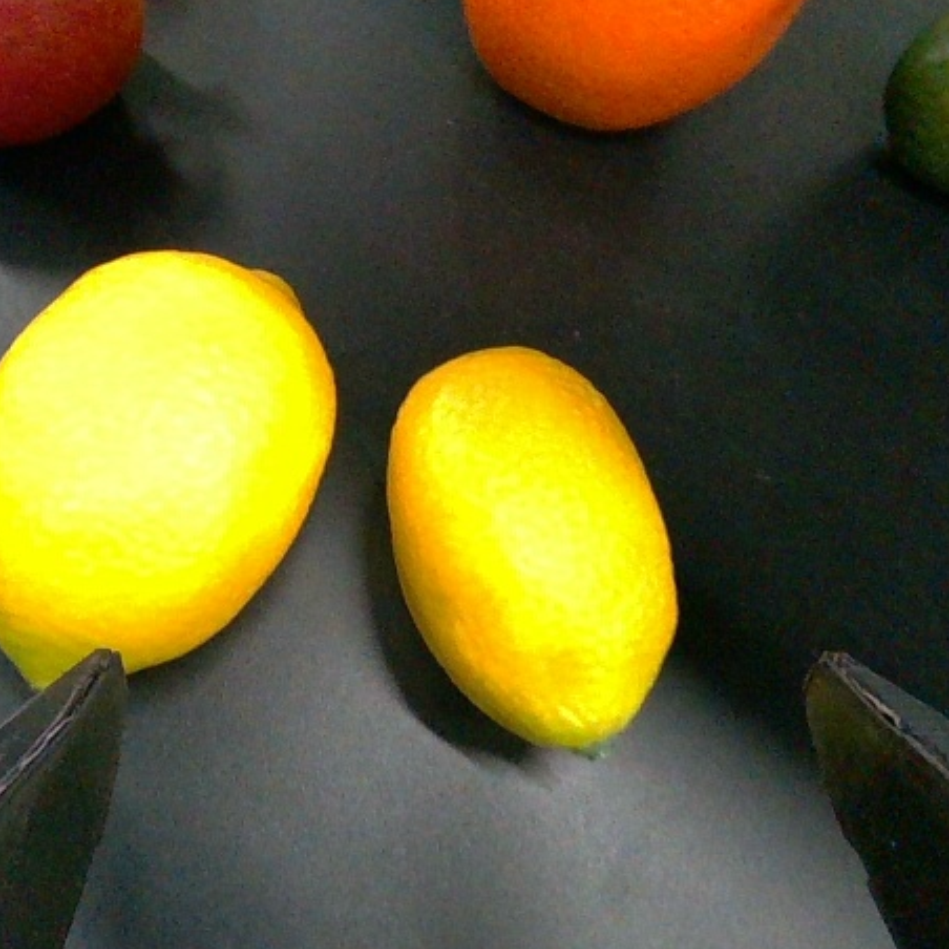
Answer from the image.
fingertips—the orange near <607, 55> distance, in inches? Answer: About 7.0 in.
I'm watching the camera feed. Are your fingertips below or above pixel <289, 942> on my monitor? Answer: Above.
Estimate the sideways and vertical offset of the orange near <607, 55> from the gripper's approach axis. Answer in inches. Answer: 1.8 in right, 2.4 in up.
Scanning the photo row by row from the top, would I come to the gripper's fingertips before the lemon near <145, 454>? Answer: No.
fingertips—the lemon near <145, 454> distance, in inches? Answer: About 2.6 in.
